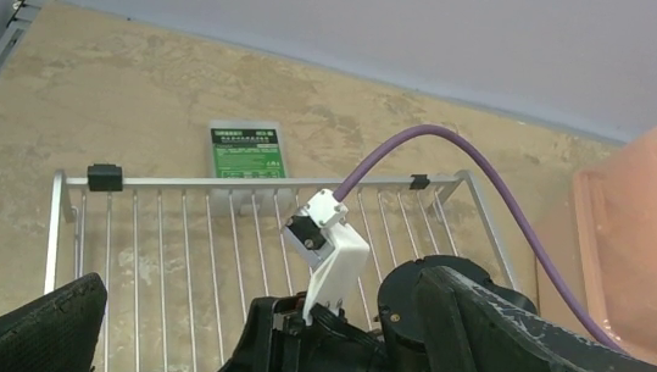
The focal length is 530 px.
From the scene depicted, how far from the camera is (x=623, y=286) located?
0.485 m

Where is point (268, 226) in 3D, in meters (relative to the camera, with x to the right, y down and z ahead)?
(-0.067, 0.045, 0.577)

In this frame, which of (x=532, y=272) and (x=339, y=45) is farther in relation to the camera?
(x=339, y=45)

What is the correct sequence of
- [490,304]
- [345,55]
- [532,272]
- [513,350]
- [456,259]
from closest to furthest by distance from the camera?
[513,350], [490,304], [456,259], [532,272], [345,55]

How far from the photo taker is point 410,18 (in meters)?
0.709

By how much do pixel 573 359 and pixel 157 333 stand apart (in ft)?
1.492

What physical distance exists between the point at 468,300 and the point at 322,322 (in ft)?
0.692

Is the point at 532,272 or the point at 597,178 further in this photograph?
the point at 532,272

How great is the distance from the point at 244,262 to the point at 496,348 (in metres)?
0.464

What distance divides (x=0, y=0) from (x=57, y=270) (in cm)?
39.6

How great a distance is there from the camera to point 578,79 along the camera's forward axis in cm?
78.0

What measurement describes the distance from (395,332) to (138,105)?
0.491 meters

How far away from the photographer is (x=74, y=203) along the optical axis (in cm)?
52.5

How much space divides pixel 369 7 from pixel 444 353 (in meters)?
0.635

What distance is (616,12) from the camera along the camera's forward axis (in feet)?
2.271

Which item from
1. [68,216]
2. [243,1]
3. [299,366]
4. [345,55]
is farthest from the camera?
[345,55]

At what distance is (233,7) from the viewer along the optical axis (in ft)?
2.307

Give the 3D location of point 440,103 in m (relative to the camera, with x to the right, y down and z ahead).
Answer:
(0.162, -0.120, 0.777)

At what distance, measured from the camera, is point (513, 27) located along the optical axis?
71.4 centimetres

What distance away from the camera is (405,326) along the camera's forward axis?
0.236 m

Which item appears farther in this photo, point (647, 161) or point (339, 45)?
point (339, 45)

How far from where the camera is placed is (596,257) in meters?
0.529

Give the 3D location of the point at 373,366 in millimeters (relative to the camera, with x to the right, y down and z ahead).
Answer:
(24, 98, 286)
